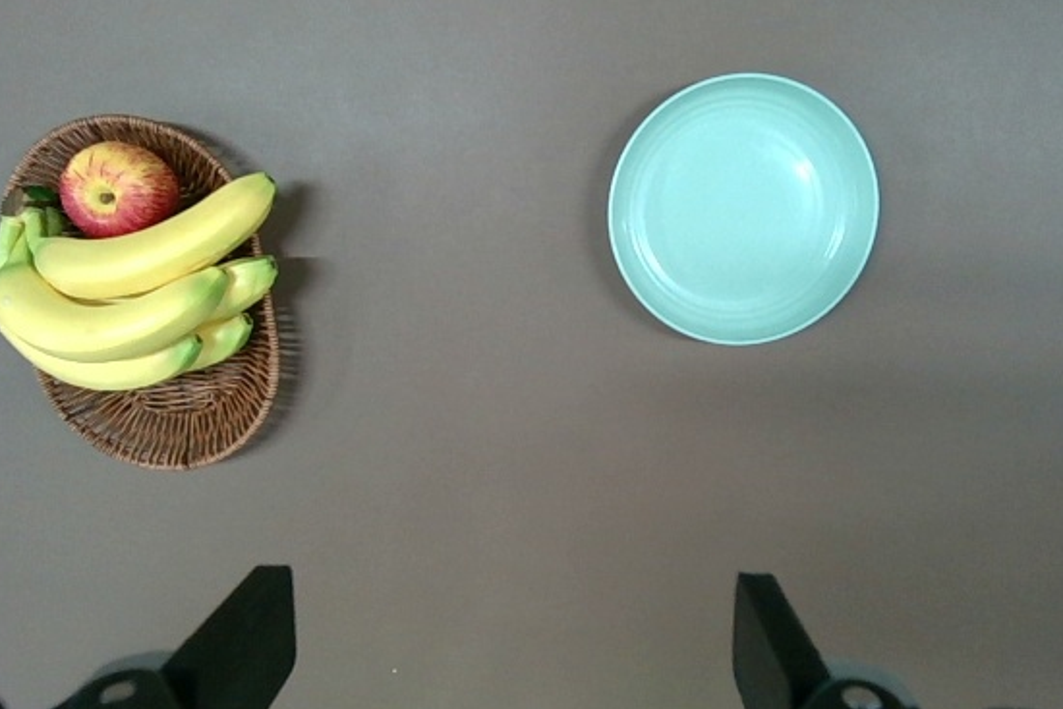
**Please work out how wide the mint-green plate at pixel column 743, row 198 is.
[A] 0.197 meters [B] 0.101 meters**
A

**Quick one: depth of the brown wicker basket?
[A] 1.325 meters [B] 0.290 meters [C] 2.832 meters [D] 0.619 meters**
D

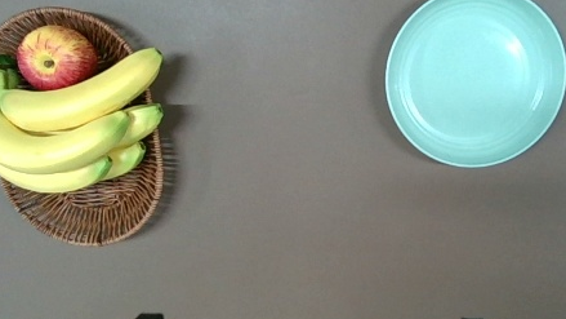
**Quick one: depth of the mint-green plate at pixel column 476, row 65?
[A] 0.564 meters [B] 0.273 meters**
A

